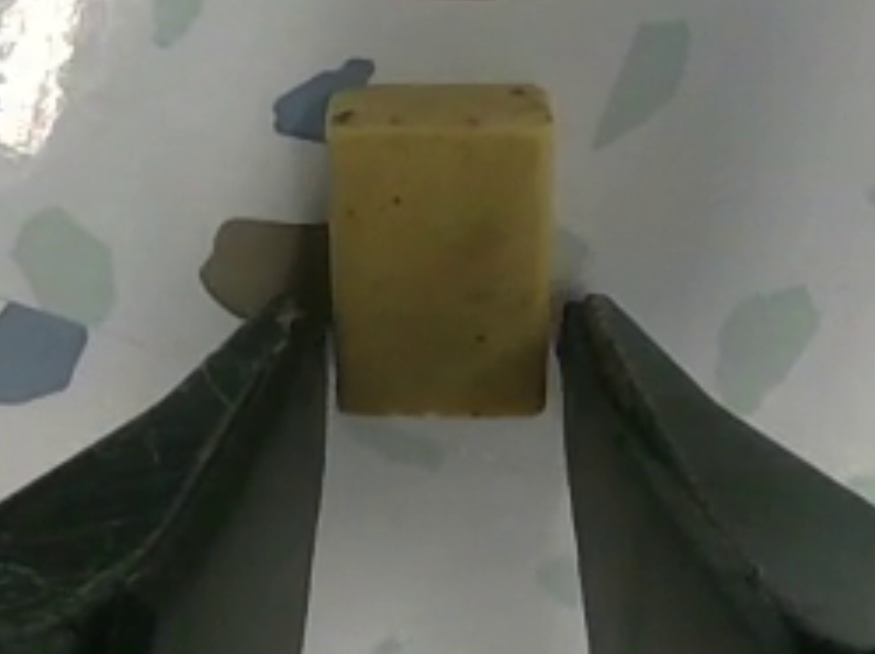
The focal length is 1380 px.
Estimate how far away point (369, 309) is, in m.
0.139
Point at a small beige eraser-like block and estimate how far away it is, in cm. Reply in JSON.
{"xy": [442, 173], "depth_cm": 13.4}
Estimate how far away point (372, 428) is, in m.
0.158
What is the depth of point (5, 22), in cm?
13.9
